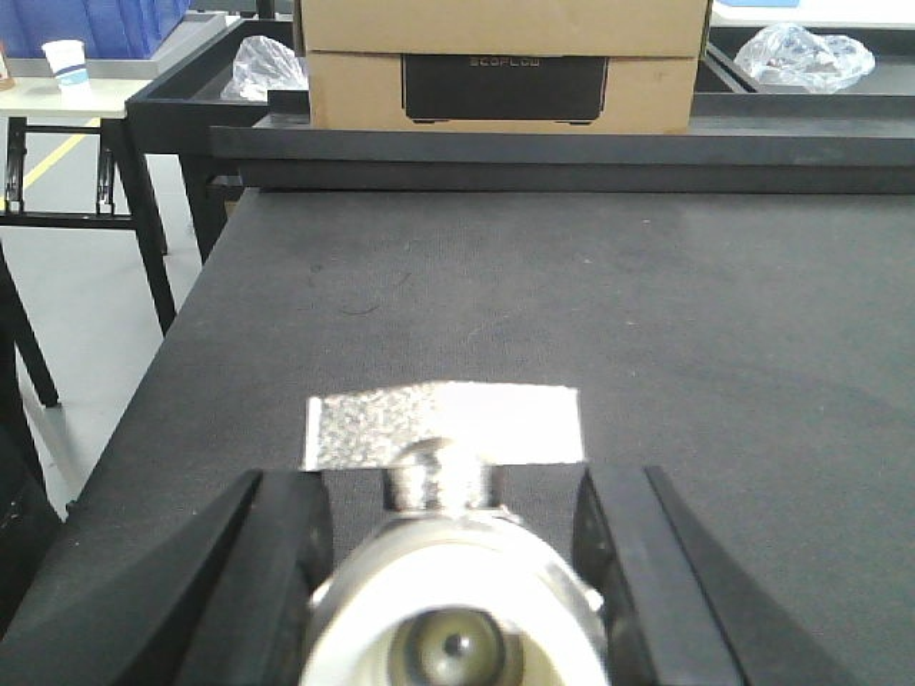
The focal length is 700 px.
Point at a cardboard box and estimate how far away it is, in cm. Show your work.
Location: (501, 59)
Edges: (309, 66), (696, 66)
Size in pixels = 696 - 309 = 387 px
Physical size ~ 44.8 cm
Depth = focal length * physical size / size in pixels = 700 * 44.8 / 387 = 81.0 cm
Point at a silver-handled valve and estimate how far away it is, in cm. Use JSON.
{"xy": [455, 635], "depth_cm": 9.8}
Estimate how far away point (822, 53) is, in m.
1.309
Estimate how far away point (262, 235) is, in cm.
82.8
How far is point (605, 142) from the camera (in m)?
0.853
